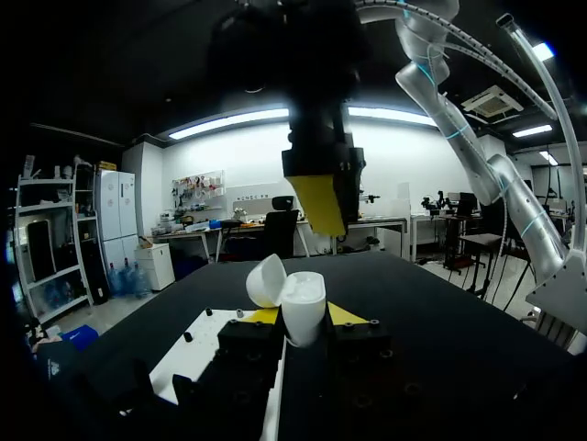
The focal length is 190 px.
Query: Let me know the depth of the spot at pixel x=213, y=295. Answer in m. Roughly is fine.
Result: 0.4 m.
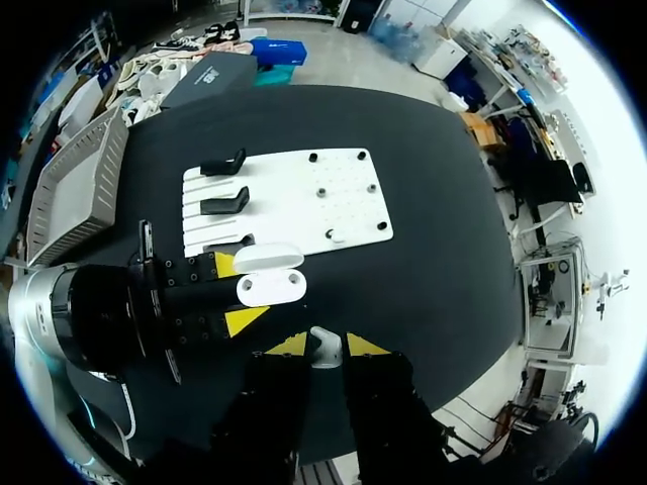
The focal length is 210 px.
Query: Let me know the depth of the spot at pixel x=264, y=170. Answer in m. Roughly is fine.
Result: 0.3 m.
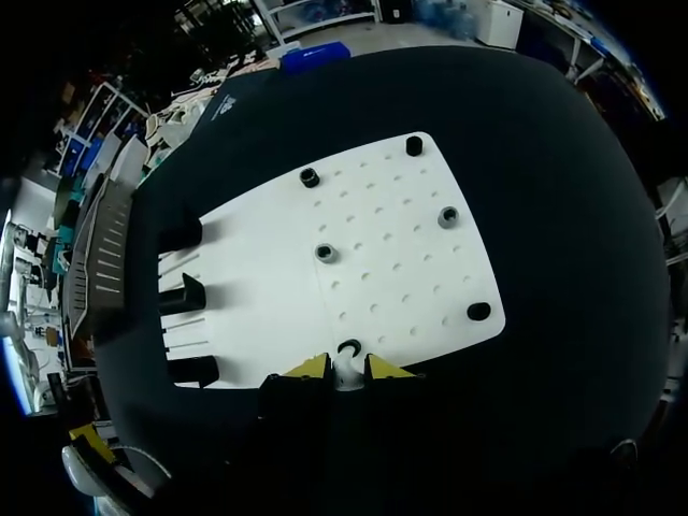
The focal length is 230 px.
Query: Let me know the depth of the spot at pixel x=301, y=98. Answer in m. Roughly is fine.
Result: 0.2 m.
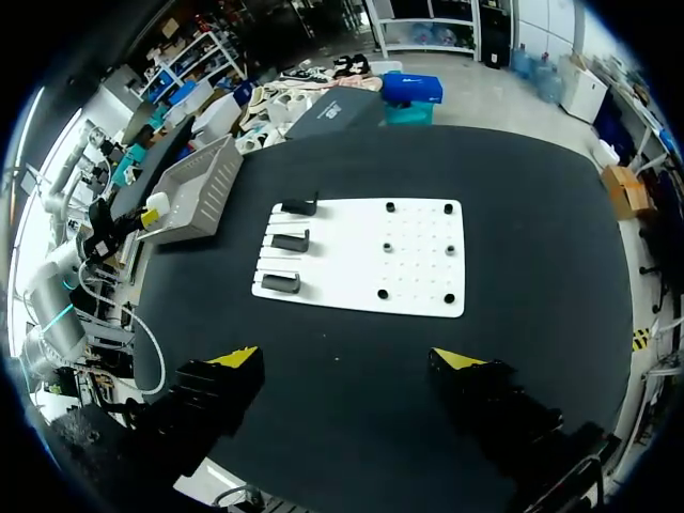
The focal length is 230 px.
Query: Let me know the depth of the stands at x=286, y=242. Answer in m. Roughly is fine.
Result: 0.3 m.
